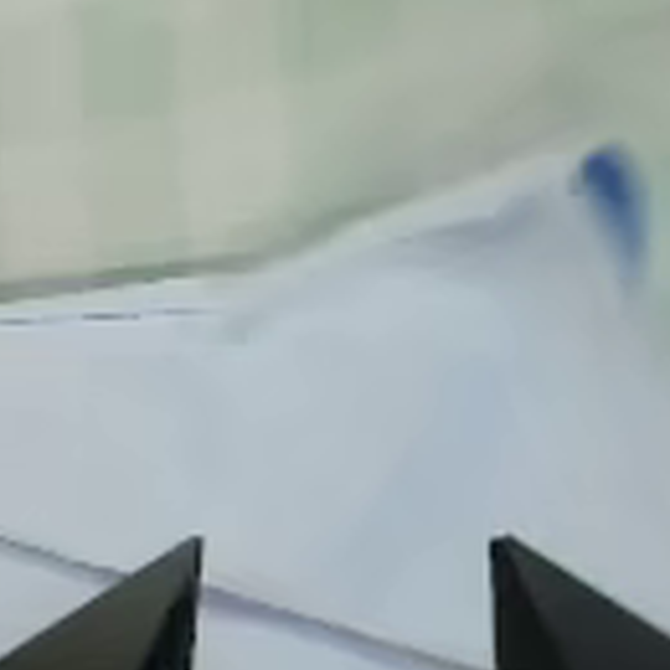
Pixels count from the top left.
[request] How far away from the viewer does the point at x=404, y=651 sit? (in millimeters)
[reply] 327 millimeters
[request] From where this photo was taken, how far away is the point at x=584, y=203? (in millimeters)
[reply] 291 millimeters
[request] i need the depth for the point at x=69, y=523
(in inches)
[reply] 15.6 inches
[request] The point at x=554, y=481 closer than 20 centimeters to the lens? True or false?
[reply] False
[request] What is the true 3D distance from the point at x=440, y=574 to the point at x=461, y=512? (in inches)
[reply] 0.7 inches
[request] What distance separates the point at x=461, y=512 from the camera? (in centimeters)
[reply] 31.4 centimeters
